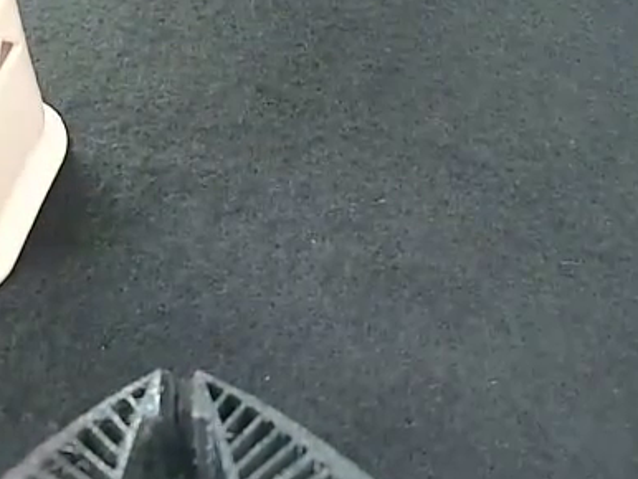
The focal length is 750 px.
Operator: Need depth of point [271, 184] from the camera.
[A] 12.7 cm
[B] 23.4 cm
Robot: [B]
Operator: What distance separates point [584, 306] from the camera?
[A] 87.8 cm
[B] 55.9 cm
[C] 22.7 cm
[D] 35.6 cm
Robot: [C]
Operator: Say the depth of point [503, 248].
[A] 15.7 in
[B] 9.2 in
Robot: [B]
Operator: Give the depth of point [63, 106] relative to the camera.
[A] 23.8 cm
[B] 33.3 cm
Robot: [A]
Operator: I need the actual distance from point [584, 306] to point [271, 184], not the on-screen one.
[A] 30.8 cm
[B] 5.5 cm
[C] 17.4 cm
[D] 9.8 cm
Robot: [D]
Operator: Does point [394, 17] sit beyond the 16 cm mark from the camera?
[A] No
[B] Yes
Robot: [B]
